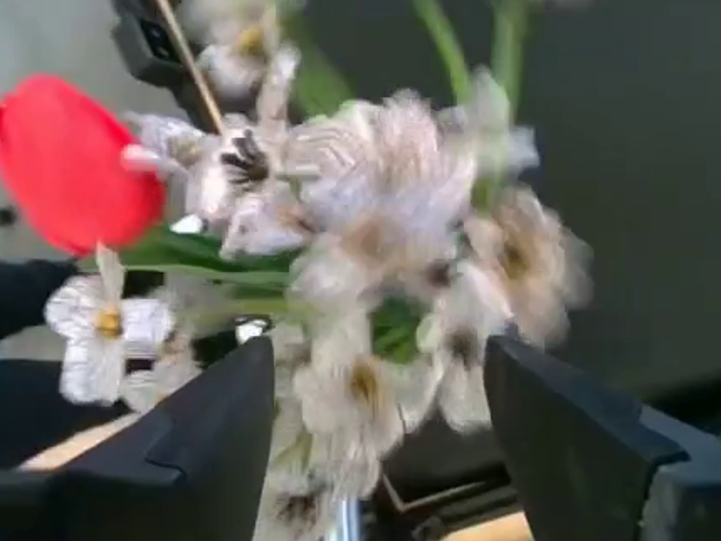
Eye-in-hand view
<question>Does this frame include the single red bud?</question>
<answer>Yep.</answer>
